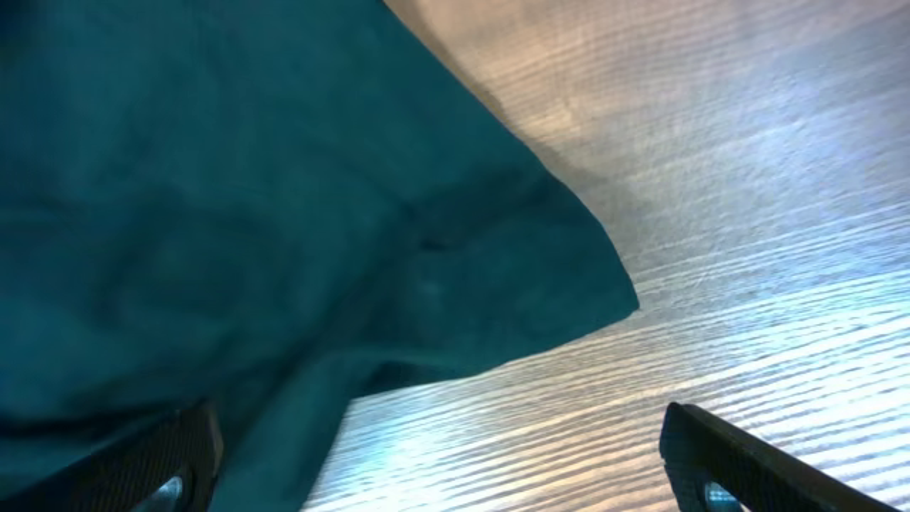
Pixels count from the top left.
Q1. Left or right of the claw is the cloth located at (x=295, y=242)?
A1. Left

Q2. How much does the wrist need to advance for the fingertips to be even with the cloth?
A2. 12.5 cm

